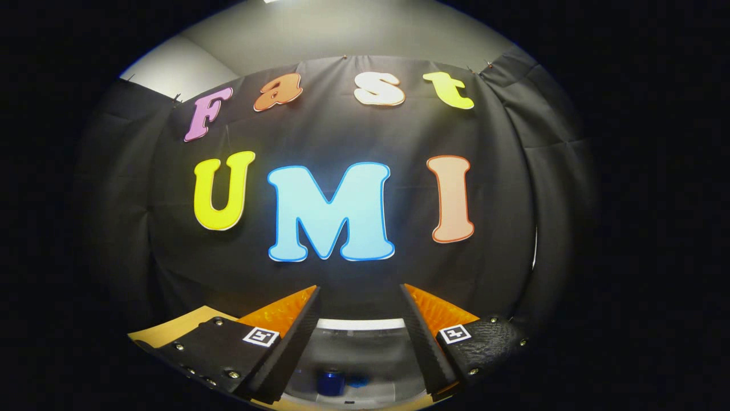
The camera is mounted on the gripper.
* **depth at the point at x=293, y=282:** 44.1 cm
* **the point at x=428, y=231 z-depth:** 46.3 cm
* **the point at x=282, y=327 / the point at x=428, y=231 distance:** 44.7 cm
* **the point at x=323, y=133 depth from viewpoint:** 47.7 cm
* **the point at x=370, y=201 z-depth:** 46.0 cm
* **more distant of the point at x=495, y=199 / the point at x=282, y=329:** the point at x=495, y=199
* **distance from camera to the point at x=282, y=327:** 7.6 cm
